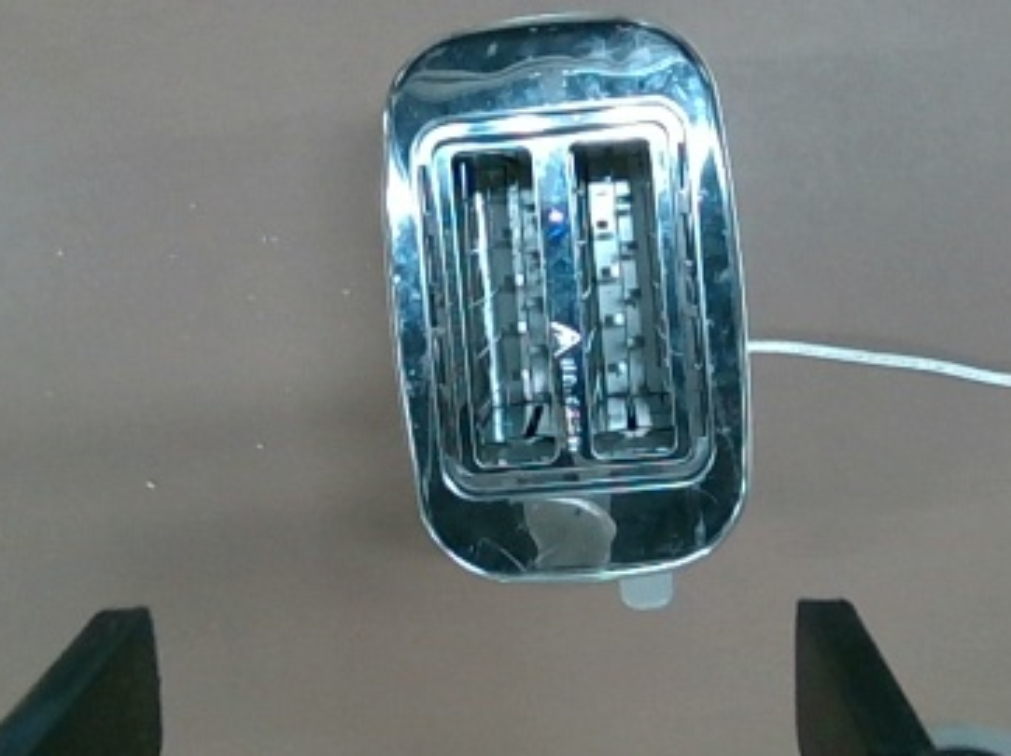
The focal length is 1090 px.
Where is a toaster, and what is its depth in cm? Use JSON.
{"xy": [567, 309], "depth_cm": 47.4}
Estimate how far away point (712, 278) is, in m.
0.478
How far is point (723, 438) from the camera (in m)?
0.477
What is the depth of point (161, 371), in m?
0.672
